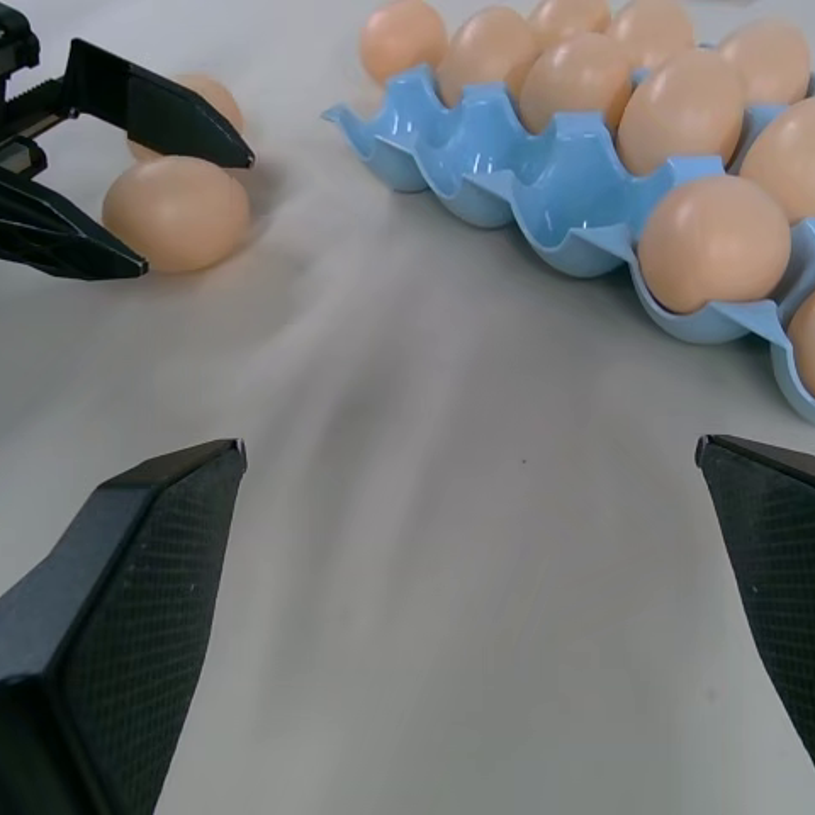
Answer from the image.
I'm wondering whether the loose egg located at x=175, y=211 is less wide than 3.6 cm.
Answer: no
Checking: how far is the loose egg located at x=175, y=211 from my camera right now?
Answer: 242 mm
